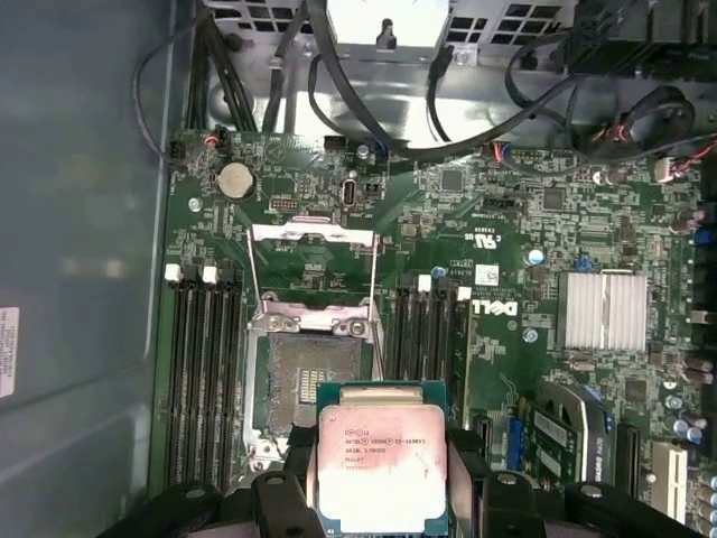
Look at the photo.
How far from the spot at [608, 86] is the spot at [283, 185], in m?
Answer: Close to 0.204 meters.
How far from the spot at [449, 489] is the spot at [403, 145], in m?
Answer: Close to 0.193 meters.
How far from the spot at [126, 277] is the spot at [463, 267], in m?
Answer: Close to 0.180 meters.
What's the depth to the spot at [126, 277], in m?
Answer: That's 0.223 meters.
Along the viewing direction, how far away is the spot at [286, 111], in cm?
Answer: Looks like 27.3 centimeters.
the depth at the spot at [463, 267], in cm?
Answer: It's 25.4 centimeters away.
